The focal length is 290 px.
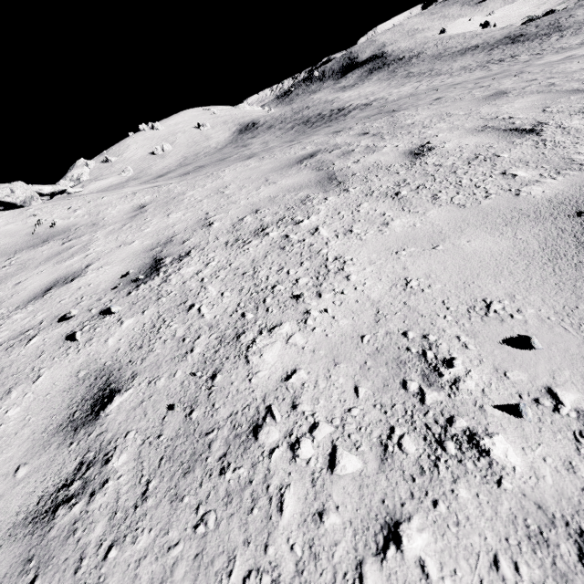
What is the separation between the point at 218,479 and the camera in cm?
94

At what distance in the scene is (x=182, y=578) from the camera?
0.76 m

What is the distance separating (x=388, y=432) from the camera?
0.93 m

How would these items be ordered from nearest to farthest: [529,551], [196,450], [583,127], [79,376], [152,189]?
[529,551] → [196,450] → [79,376] → [583,127] → [152,189]

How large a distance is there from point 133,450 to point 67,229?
4.53 metres

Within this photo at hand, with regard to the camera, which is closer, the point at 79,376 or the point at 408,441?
the point at 408,441

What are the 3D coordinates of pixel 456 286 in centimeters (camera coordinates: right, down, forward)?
(80, -3, 142)

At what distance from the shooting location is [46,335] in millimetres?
2014

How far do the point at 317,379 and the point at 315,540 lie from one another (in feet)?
1.66

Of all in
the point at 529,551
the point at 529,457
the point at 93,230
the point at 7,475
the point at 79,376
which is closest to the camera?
the point at 529,551

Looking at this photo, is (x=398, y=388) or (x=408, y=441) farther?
(x=398, y=388)

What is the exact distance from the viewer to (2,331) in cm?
224

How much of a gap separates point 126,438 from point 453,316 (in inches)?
56.5

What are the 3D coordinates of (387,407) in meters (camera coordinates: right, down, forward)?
(0.33, 0.39, 1.00)

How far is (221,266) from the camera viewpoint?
2.20 m

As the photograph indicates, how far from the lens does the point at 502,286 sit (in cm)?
134

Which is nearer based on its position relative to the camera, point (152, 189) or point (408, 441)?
point (408, 441)

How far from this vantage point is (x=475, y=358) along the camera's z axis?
1071 mm

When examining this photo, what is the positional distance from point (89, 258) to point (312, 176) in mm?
2779

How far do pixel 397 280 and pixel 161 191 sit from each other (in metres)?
5.18

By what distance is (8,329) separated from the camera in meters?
2.24

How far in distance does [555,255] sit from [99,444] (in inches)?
87.1

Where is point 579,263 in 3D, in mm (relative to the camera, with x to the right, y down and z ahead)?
(1328, -133, 1347)
